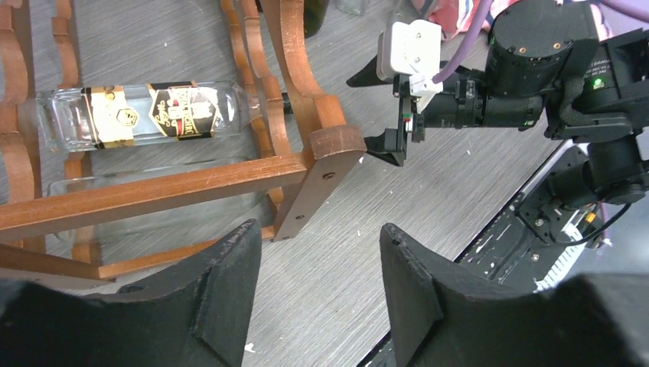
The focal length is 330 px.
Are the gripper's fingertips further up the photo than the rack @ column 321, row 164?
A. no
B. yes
A.
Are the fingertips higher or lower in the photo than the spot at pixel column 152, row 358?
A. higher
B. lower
A.
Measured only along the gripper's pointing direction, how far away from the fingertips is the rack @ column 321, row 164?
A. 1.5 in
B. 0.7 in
A.
